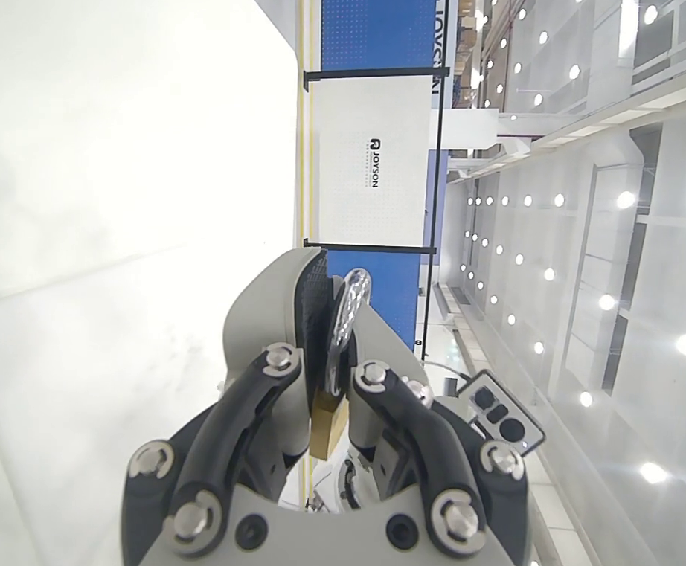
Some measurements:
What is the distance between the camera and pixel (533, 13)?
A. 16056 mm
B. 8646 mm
B
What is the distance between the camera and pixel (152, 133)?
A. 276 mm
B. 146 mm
A
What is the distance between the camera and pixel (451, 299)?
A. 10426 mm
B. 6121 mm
A
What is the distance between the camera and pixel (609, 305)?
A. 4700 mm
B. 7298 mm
B
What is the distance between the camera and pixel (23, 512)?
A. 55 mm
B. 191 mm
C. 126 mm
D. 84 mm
B
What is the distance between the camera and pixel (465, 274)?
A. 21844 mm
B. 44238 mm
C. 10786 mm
C
